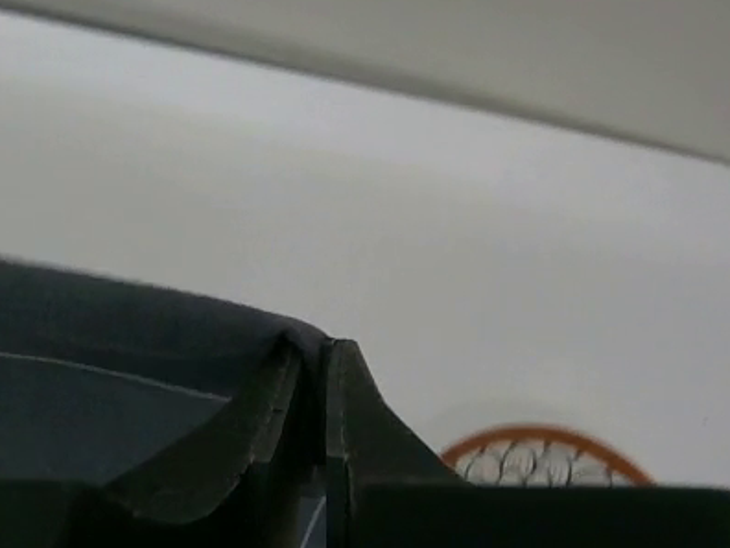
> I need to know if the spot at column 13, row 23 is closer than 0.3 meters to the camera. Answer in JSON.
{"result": false}
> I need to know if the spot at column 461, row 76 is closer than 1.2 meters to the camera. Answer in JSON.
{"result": true}
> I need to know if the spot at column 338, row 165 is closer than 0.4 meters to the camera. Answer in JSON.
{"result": false}
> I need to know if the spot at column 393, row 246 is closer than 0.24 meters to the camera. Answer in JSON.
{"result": false}
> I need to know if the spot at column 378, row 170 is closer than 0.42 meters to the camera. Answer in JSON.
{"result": false}
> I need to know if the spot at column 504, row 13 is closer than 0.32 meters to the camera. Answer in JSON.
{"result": false}
